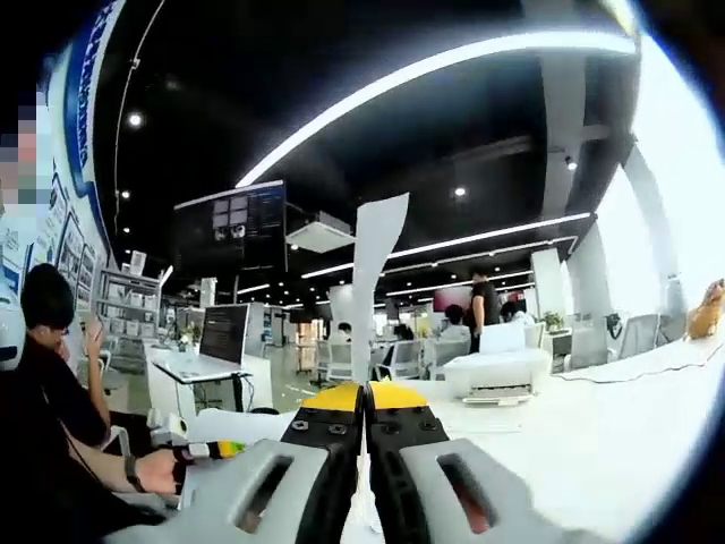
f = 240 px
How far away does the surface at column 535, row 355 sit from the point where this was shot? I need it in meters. About 0.685 m
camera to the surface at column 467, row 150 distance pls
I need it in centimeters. About 227.4 cm
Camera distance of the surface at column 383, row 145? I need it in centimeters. About 233.3 cm
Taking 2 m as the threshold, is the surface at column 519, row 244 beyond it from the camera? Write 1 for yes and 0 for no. 1
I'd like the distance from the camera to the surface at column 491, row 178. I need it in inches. About 105.4 in
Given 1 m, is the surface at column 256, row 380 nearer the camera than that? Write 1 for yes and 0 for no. 0
